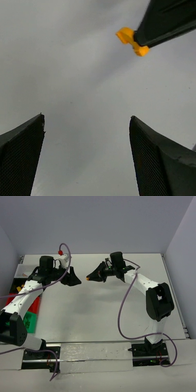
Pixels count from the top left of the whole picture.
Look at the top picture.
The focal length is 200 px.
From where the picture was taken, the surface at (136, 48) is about 20 centimetres away.
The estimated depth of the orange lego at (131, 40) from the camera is 20 centimetres.
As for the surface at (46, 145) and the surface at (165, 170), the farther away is the surface at (46, 145).
